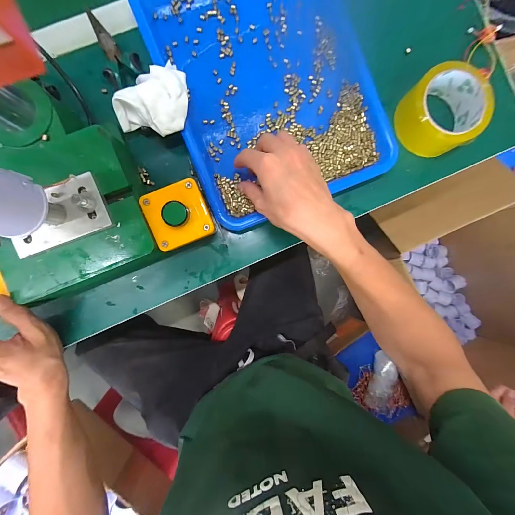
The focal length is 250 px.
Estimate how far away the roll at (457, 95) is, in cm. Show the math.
Endpoints: (482, 73), (406, 150)
Physical size ~ 14.4 cm
Apparent size = sqrt((482 - 406)**2 + (150 - 73)**2) = 108 px
Distance = focal length * physical size / apparent size = 250 * 14.4 / 108 = 33.3 cm
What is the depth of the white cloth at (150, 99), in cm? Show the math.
Endpoints: (112, 99), (188, 99)
Physical size ~ 9.3 cm
Apparent size = 188 - 112 = 76 px
Distance = focal length * physical size / apparent size = 250 * 9.3 / 76 = 30.6 cm
